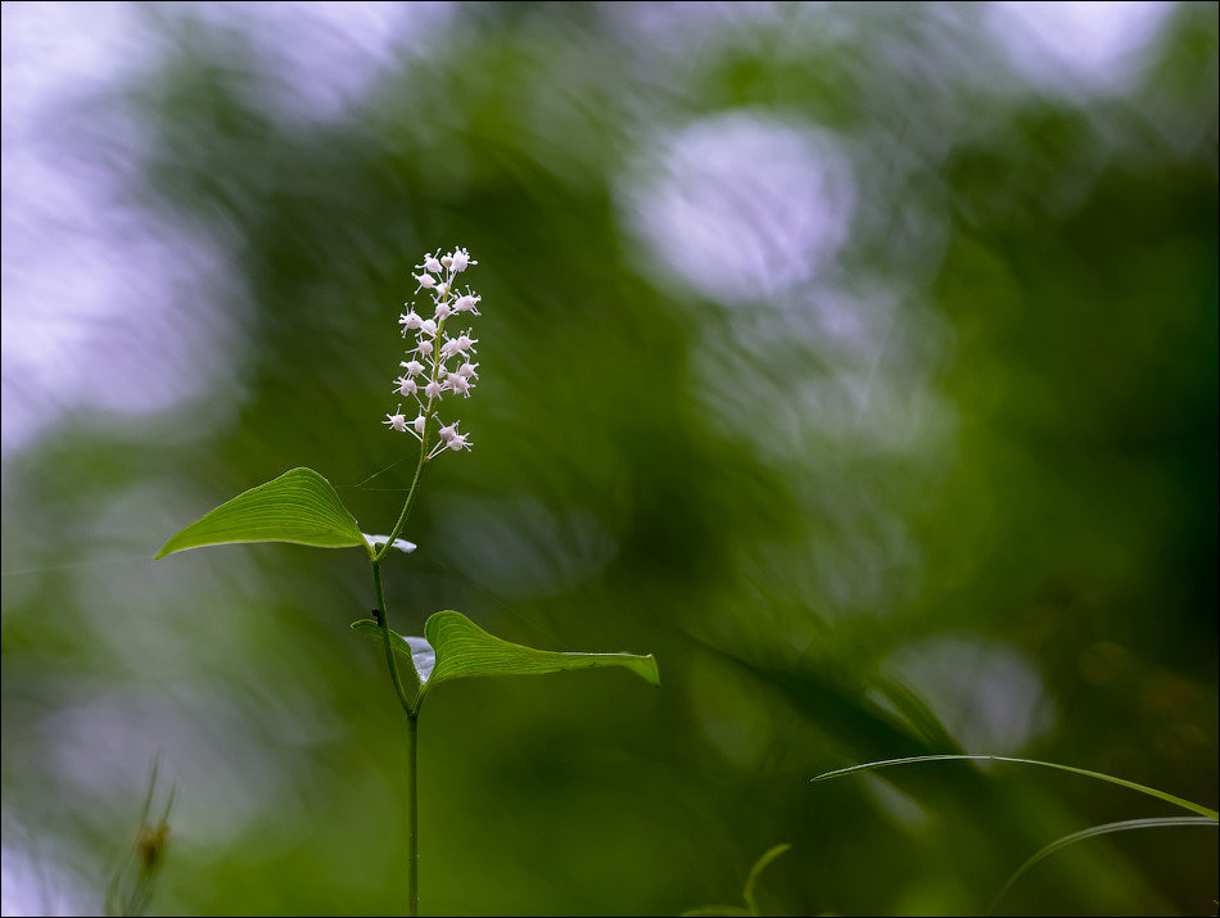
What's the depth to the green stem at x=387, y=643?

148 millimetres

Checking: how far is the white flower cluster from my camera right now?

157 millimetres

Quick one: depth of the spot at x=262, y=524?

137 millimetres

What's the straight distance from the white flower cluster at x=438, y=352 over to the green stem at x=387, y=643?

49 millimetres

